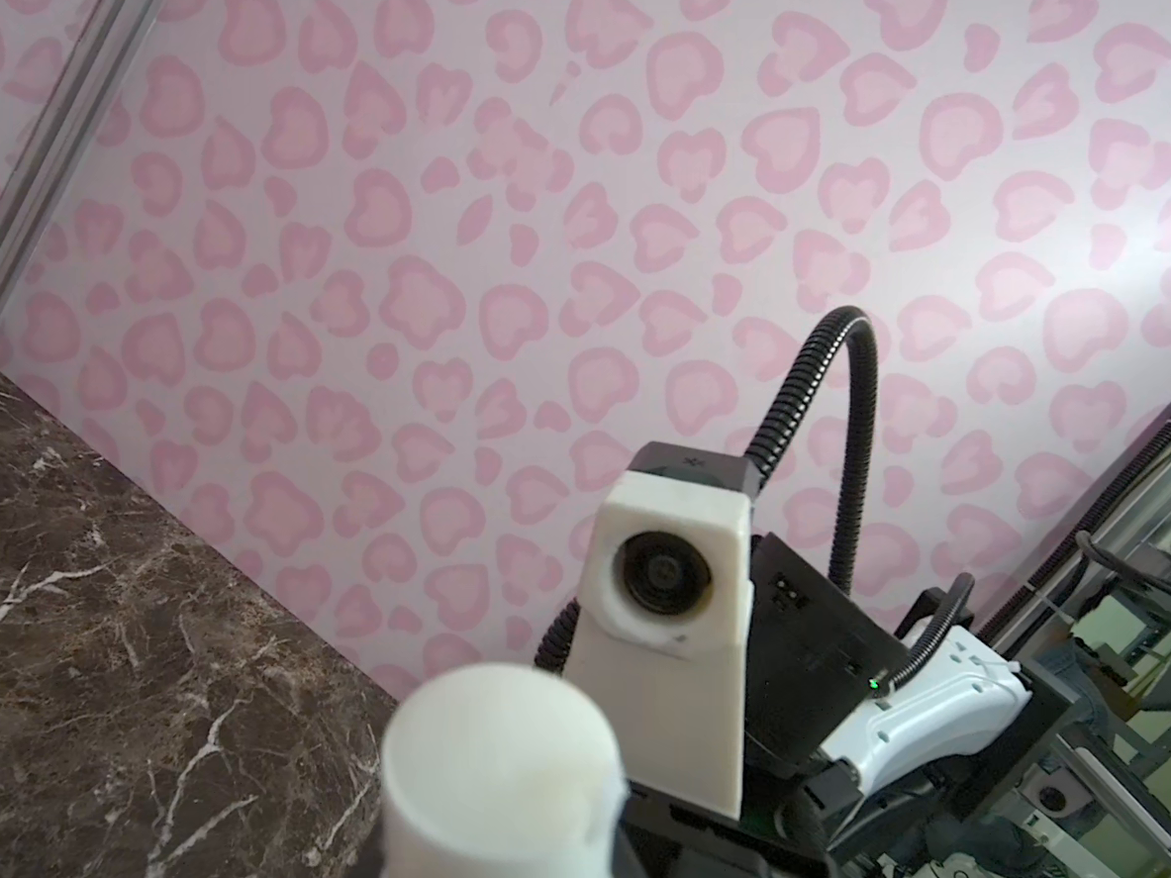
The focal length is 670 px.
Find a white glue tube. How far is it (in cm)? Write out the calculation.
Location: (506, 787)
Edge pixels: (385, 864), (611, 869)
Size in pixels = √((611 − 385)² + (869 − 864)²) = 226 px
Real size ≈ 2.1 cm
Depth = focal length × real size ÷ size in pixels = 670 × 2.1 ÷ 226 = 6.2 cm
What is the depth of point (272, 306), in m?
0.694
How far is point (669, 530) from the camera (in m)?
0.146
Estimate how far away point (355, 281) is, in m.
0.683
